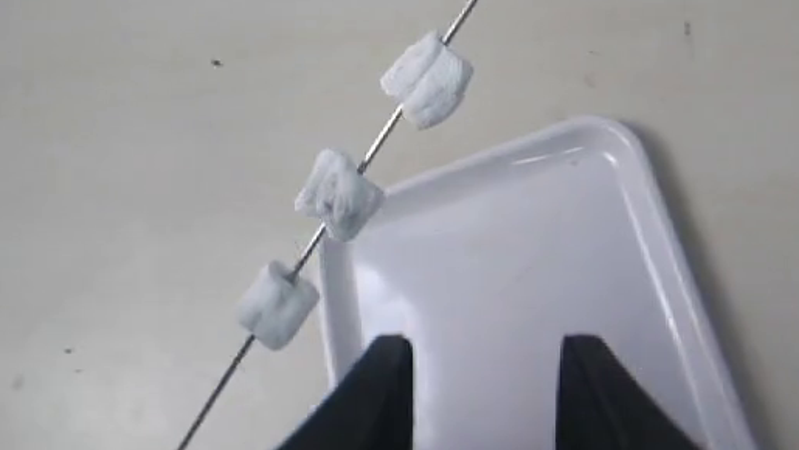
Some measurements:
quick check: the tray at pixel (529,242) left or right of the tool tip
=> That's right.
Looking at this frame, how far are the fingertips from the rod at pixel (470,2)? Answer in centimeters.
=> 37.2 cm.
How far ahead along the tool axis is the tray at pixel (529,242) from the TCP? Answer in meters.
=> 0.264 m along the approach axis.
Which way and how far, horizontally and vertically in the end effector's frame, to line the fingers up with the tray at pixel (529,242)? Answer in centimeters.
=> Go 2.4 cm right and 9.6 cm down.
